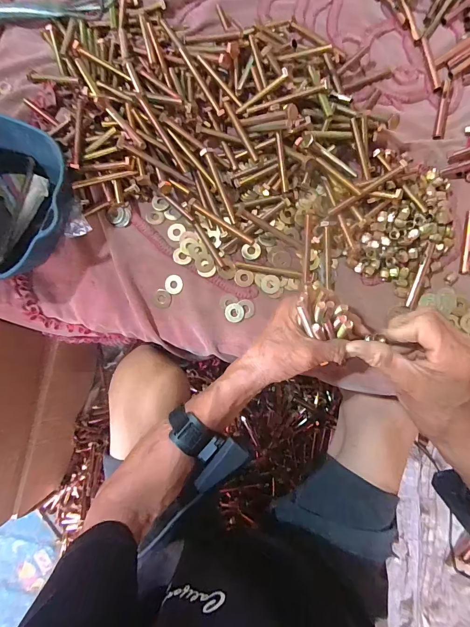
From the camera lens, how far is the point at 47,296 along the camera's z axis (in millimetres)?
450

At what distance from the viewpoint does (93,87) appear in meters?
0.430

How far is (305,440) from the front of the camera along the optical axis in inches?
26.83

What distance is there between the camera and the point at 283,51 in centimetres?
45.2

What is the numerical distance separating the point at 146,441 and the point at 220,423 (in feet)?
0.276

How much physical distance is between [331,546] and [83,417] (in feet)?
1.997

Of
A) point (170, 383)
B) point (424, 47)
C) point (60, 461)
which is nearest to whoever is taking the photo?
point (170, 383)

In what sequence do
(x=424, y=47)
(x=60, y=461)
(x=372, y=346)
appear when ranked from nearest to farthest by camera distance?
(x=372, y=346)
(x=424, y=47)
(x=60, y=461)

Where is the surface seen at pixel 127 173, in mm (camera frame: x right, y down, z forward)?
(-139, -182, 434)

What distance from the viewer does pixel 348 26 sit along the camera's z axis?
485mm

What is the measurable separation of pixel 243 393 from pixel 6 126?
0.422 meters

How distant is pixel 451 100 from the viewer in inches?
18.51

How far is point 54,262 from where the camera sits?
17.33 inches

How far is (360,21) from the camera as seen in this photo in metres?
0.483

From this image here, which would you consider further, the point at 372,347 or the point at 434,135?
the point at 434,135

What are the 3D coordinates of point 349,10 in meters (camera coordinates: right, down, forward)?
(0.167, -0.441, 0.486)

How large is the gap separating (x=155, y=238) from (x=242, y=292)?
0.137 m

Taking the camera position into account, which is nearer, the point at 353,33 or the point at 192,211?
the point at 192,211

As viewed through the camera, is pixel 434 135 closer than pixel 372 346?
No

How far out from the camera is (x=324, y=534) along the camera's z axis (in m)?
0.487

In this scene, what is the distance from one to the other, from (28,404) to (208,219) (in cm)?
52.9

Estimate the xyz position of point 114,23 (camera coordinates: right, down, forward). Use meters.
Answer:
(-0.171, -0.410, 0.474)

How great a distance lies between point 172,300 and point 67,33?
0.423 meters
